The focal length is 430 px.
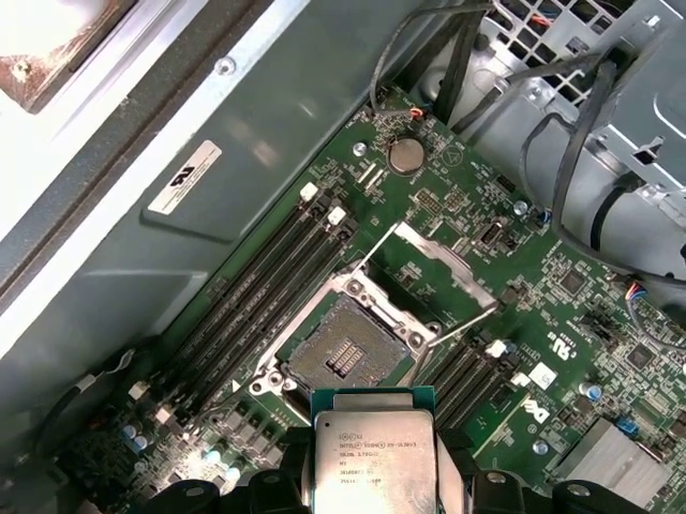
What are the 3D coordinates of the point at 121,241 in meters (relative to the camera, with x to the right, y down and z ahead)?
(-0.073, -0.007, 0.138)

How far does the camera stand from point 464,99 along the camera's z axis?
269 millimetres

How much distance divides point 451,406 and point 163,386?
0.17 meters

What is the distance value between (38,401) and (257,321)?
0.360 feet

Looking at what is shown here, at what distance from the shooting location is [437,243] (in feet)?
0.82

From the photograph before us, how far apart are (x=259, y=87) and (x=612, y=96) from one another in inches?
5.67

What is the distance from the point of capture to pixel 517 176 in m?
0.26

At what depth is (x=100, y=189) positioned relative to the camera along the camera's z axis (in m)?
0.10

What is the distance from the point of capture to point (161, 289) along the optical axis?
0.683 feet

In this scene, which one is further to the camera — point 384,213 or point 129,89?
point 384,213

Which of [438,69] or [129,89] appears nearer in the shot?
[129,89]

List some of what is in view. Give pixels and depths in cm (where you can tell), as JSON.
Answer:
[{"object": "cpu cover", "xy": [456, 273], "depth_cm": 24.8}, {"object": "thin locking lever", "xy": [375, 248]}]

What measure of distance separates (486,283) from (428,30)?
0.521 feet

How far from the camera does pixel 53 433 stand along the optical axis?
0.22 meters

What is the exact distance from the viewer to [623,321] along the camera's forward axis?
0.809 feet

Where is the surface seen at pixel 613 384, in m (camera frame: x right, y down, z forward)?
(0.159, 0.072, 0.246)

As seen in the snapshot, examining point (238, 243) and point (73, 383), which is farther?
point (238, 243)

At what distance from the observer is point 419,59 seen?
0.27 m
